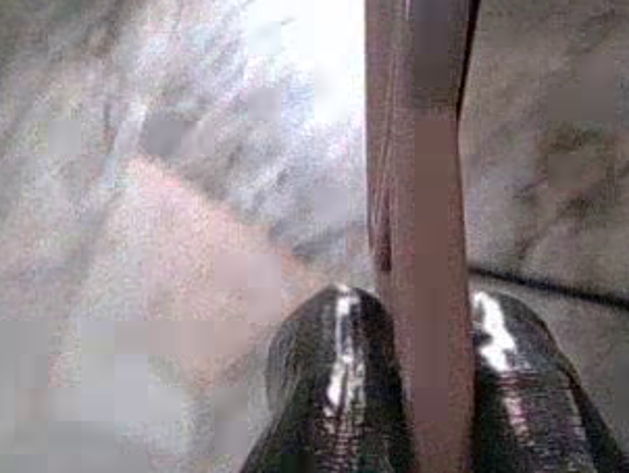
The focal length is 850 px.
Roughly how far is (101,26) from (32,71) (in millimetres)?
134

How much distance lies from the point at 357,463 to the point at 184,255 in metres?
0.930

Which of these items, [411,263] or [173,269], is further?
[173,269]

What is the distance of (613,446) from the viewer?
0.216ft

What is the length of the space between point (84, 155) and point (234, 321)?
33.9cm

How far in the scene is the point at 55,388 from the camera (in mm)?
872

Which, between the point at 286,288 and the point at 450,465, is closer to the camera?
the point at 450,465

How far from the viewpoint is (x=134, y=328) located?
916 mm

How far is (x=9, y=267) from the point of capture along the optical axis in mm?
978

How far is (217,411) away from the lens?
0.845 m

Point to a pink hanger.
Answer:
(423, 101)

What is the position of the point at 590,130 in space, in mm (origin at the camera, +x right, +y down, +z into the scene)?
(363, -138, 1104)

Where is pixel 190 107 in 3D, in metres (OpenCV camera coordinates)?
(-0.166, -0.172, 1.158)

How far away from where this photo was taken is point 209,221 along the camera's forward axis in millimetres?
1014

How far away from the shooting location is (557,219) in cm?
99.6

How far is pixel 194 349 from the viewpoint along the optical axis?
0.894 meters

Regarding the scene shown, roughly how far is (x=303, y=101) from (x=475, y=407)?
1.108 meters

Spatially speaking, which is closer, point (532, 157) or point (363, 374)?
point (363, 374)
